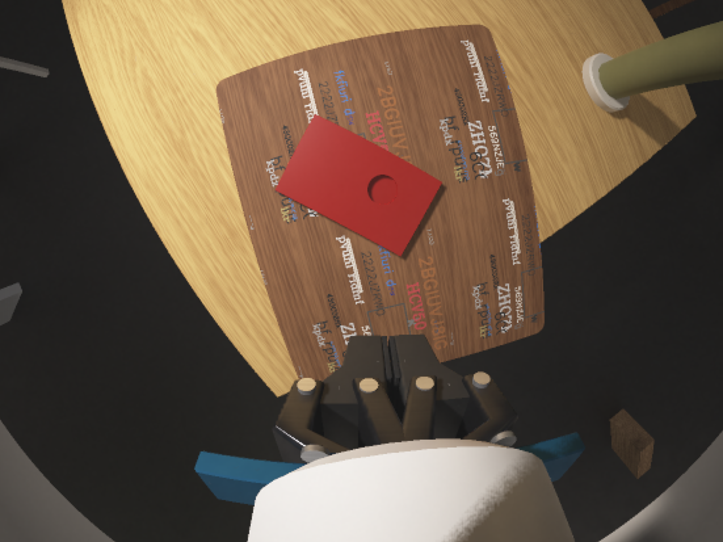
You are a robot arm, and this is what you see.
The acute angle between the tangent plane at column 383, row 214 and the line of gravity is 90°.
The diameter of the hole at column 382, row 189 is 3.4 cm.
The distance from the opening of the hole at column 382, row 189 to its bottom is 0.7 cm.
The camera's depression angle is 76°.
